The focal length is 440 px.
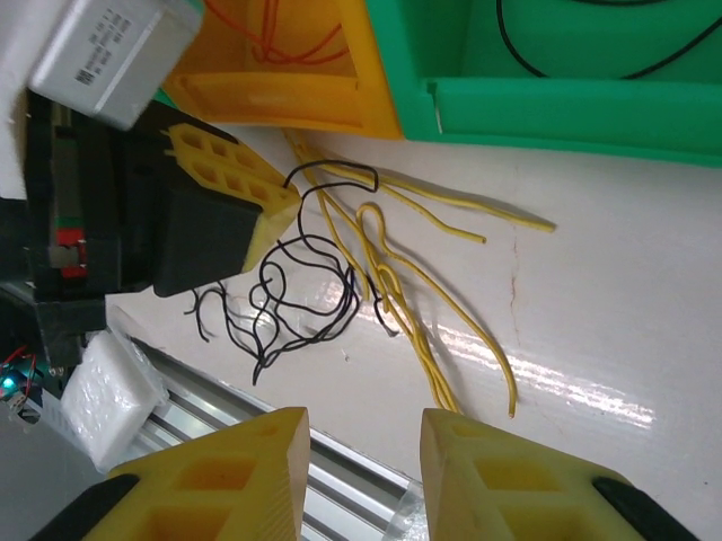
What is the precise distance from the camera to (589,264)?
0.180 m

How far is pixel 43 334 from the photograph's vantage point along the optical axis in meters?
0.133

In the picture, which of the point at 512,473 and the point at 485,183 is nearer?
the point at 512,473

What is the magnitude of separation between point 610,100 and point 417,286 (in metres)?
0.115

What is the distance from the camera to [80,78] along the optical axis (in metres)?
0.106

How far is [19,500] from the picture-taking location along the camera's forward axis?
1.662 ft

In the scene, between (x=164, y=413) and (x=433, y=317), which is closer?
(x=433, y=317)

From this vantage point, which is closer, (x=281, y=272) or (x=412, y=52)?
(x=412, y=52)

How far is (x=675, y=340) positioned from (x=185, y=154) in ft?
0.648

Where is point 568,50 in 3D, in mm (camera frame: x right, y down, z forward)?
(80, -84, 167)

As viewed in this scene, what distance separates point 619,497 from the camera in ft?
0.193

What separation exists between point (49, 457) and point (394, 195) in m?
0.473

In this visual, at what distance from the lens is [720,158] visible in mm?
130

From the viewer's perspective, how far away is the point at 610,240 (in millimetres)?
175

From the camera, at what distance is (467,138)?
0.161 meters

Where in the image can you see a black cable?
[519, 56]

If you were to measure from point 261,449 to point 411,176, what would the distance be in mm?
162

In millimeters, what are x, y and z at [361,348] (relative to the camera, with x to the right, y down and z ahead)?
(2, 43, 241)
